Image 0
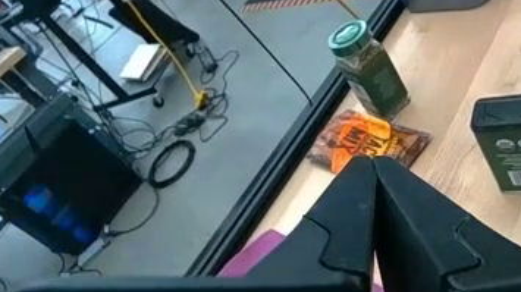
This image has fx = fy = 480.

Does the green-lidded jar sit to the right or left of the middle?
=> Right
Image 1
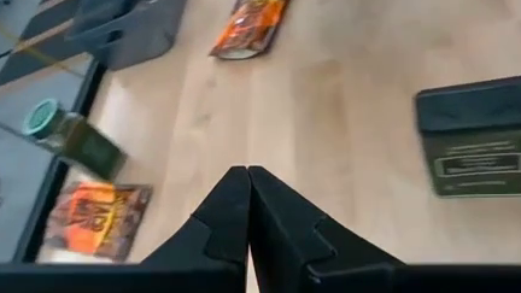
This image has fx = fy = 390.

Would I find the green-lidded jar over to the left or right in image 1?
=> Left
